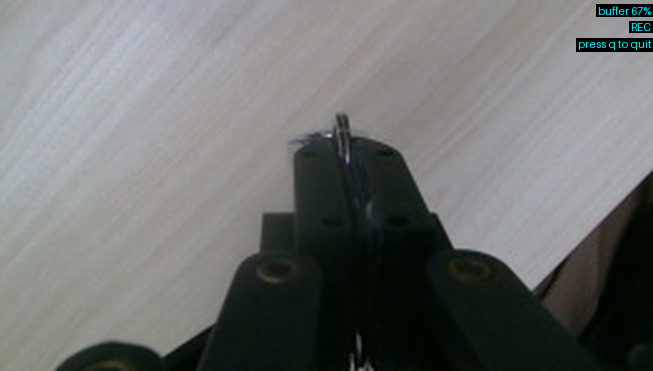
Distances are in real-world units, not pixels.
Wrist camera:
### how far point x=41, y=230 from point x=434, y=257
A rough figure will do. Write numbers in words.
Twenty-one centimetres.

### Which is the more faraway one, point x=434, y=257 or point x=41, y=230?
Point x=41, y=230.

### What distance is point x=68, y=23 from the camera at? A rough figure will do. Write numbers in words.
Twenty-one centimetres.

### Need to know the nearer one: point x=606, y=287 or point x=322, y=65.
Point x=322, y=65.

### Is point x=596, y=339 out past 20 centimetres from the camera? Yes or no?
Yes.

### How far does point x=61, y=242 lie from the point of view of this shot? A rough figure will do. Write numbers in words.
Twenty-three centimetres.

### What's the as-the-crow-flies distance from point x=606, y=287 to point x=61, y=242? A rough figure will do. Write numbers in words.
Thirty-three centimetres.

